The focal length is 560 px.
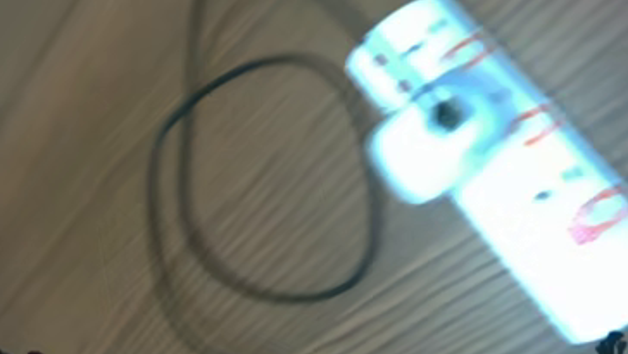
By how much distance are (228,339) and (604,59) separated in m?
0.314

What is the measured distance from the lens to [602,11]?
0.296 m

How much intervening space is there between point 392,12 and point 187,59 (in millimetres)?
177

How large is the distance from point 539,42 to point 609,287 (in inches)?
5.39

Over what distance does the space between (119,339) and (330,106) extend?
28.1cm

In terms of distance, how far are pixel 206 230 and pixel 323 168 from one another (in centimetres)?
11.5

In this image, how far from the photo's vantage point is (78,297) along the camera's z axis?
1.689ft

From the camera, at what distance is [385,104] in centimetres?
33.3

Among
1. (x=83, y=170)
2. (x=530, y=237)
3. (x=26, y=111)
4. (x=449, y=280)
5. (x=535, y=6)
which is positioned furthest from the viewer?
(x=26, y=111)

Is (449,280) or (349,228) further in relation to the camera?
(349,228)

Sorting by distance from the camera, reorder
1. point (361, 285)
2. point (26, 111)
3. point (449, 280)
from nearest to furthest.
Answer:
point (449, 280) < point (361, 285) < point (26, 111)

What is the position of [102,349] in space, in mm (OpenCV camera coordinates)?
(-188, 154, 496)

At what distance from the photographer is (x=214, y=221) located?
0.432m

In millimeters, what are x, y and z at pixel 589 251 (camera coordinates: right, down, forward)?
(136, 37, 275)

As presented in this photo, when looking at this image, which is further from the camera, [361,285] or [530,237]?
[361,285]

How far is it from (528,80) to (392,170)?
0.096m

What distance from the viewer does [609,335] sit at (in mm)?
288

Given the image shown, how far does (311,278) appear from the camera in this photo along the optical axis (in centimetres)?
38.7

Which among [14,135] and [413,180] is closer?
[413,180]

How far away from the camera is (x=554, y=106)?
308 mm

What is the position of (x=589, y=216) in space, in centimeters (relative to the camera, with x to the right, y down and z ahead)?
(13.6, 2.0, 27.6)

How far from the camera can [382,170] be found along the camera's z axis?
0.361 meters

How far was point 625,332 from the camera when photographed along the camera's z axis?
0.288m
